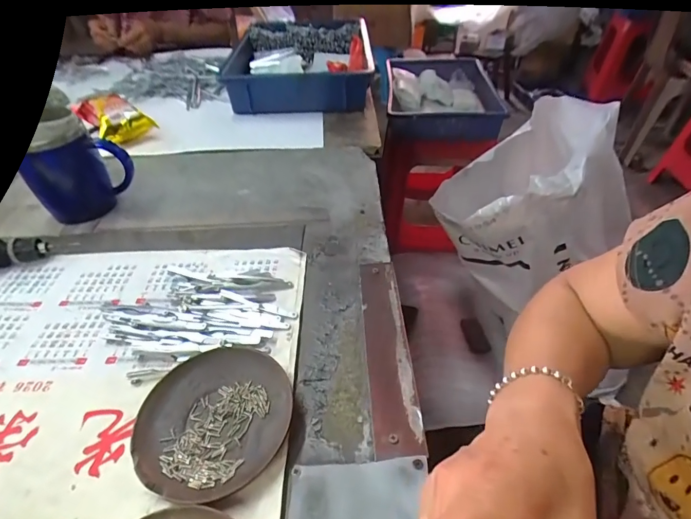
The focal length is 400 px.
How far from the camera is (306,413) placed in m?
0.315

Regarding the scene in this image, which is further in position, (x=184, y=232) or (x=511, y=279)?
(x=511, y=279)

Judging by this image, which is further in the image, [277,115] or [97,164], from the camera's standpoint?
[277,115]

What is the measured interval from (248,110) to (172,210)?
34.4 cm

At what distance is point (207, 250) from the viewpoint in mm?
468

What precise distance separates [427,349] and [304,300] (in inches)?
25.57

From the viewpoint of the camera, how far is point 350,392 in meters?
0.327

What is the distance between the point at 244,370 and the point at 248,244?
0.191 m

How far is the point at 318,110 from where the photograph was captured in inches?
32.42

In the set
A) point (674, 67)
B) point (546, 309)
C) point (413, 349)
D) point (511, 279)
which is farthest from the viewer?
point (674, 67)

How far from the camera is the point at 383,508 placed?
0.252 meters

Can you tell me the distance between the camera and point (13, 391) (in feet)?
1.119

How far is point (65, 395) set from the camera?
0.336m

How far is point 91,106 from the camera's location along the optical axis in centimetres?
71.2

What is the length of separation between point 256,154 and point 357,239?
0.952 feet

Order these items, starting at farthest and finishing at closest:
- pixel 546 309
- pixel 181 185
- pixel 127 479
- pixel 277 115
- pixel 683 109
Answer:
pixel 683 109, pixel 277 115, pixel 181 185, pixel 546 309, pixel 127 479

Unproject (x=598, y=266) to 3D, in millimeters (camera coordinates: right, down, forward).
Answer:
(219, 6, 345)

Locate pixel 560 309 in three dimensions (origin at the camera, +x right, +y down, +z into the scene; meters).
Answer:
(0.183, 0.043, 0.339)

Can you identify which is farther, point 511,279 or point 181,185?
point 511,279

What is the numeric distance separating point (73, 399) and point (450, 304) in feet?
3.099

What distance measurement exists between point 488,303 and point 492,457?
3.314 feet

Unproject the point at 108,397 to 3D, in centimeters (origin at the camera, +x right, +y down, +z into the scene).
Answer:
(-19.8, 11.5, 33.1)

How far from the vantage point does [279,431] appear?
29.3 centimetres
